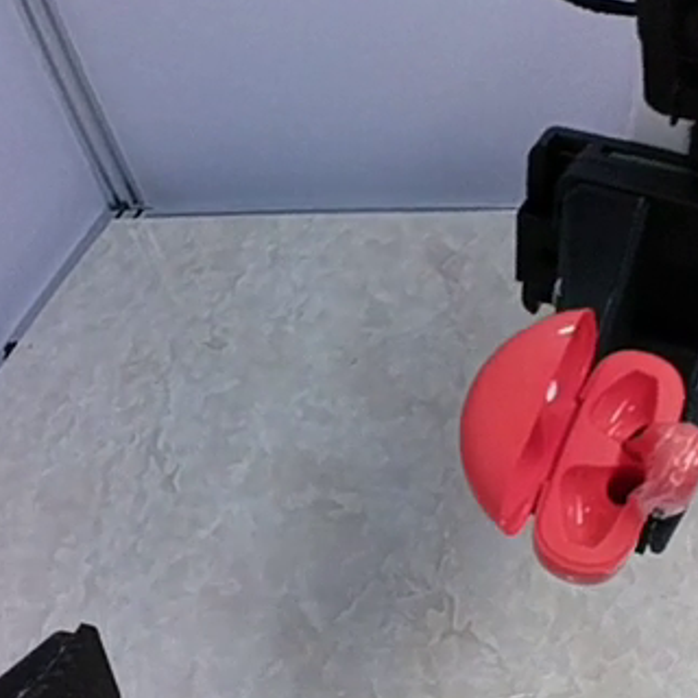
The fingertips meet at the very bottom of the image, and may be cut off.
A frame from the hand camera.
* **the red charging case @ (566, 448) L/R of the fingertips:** right
